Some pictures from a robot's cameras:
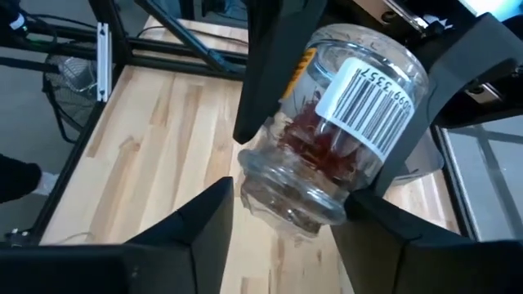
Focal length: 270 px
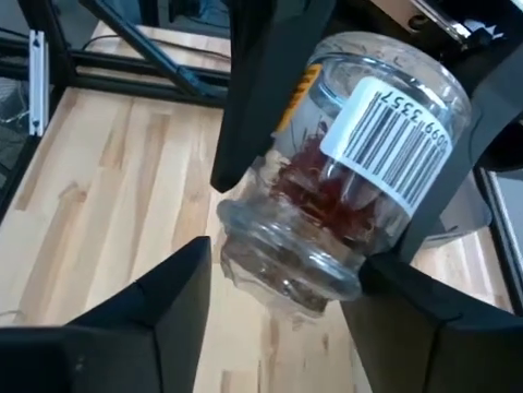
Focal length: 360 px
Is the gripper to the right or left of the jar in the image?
left

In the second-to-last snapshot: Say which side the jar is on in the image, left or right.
right

